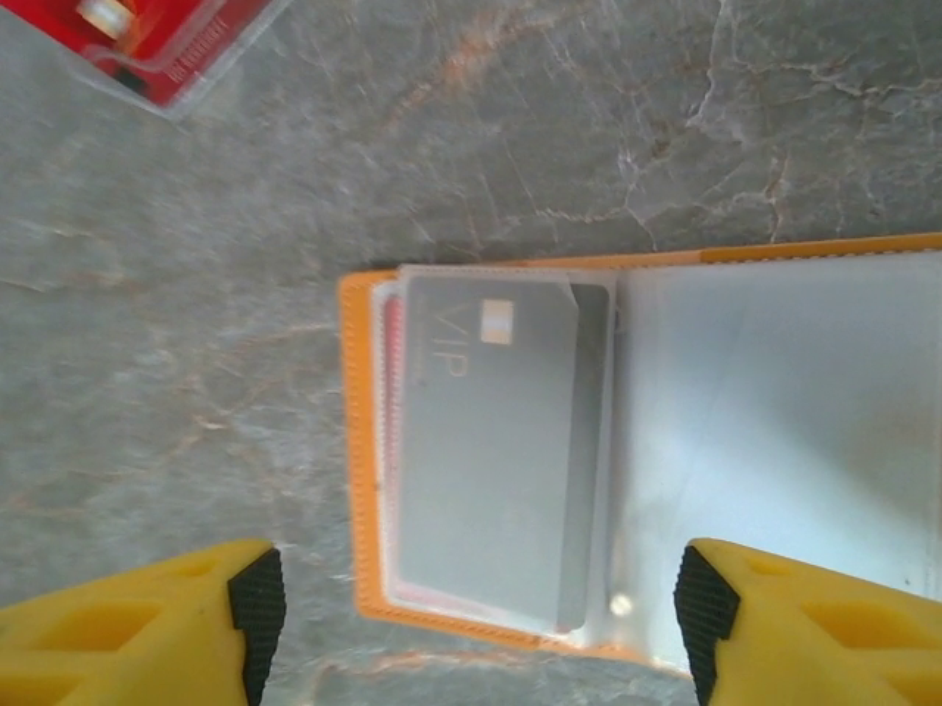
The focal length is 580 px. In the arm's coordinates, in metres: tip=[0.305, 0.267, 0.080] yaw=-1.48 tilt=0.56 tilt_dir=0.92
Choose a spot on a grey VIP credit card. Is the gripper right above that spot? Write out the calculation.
Grey VIP credit card: pixel (501, 456)
Where the gripper would land: (570, 473)
Offset right in the picture ≈ -0.019 m
Offset up in the picture ≈ 0.003 m
Picture right, in the arm's axes = (cos(yaw), sin(yaw)) = (cos(-1.48), sin(-1.48)) = (0.091, -0.996)
Picture up, in the arm's axes = (-sin(yaw), cos(yaw)) = (0.996, 0.091)
Move = offset right * picture right + offset up * picture up = -0.019 * (0.091, -0.996) + 0.003 * (0.996, 0.091) = (0.001, 0.019) m
New position = tip + move = (0.305, 0.267) + (0.001, 0.019) = (0.306, 0.286) m
Length of the move = sqrt(0.001^2 + 0.019^2) = 0.019 m
Lined up (within 0.02 m)? 0.019 < 0.02, so yes
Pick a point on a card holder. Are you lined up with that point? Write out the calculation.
Card holder: pixel (353, 441)
Where the gripper would land: (570, 473)
Offset right in the picture ≈ -0.069 m
Offset up in the picture ≈ -0.001 m
Picture right, in the arm's axes = (cos(yaw), sin(yaw)) = (cos(-1.48), sin(-1.48)) = (0.091, -0.996)
Picture up, in the arm's axes = (-sin(yaw), cos(yaw)) = (0.996, 0.091)
Move = offset right * picture right + offset up * picture up = -0.069 * (0.091, -0.996) + (-0.001) * (0.996, 0.091) = (-0.007, 0.069) m
New position = tip + move = (0.305, 0.267) + (-0.007, 0.069) = (0.298, 0.336) m
Length of the move = sqrt((-0.007)^2 + 0.069^2) = 0.069 m
Lined up (within 0.02 m)? 0.069 >= 0.02, so no
